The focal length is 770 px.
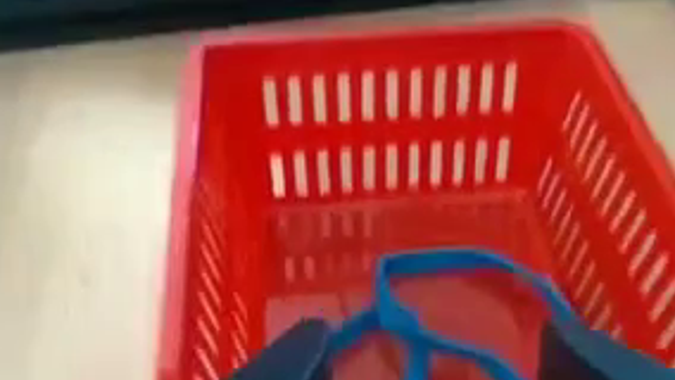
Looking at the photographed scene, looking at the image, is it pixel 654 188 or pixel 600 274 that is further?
pixel 600 274

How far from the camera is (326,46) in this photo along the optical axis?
217 millimetres

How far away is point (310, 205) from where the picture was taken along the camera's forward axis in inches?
9.53

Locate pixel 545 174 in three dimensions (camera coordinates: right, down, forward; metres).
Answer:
(0.063, -0.004, 0.232)

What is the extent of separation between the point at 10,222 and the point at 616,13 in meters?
0.252

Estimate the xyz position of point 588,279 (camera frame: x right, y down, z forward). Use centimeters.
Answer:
(6.7, 2.4, 20.3)

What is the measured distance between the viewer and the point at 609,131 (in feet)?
0.640

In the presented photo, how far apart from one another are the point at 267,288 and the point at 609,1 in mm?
212

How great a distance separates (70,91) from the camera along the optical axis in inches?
11.67

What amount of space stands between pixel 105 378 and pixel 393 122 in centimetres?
10.8

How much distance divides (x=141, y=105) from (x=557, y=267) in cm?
16.1

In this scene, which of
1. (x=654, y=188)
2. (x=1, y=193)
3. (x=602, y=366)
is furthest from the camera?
(x=1, y=193)

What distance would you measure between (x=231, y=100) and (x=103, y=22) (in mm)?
126

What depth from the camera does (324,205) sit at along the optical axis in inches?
9.54

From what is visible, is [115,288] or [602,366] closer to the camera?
[602,366]

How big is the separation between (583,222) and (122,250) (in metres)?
0.136

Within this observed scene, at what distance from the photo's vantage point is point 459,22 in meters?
0.326

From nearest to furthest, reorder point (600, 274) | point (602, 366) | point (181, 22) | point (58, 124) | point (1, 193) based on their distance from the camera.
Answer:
1. point (602, 366)
2. point (600, 274)
3. point (1, 193)
4. point (58, 124)
5. point (181, 22)

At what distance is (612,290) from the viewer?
0.190 m

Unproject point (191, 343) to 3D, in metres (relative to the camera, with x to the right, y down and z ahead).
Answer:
(-0.028, 0.030, 0.147)

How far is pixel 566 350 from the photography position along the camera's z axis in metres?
0.095

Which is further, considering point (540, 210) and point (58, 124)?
point (58, 124)

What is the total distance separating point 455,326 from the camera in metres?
0.209
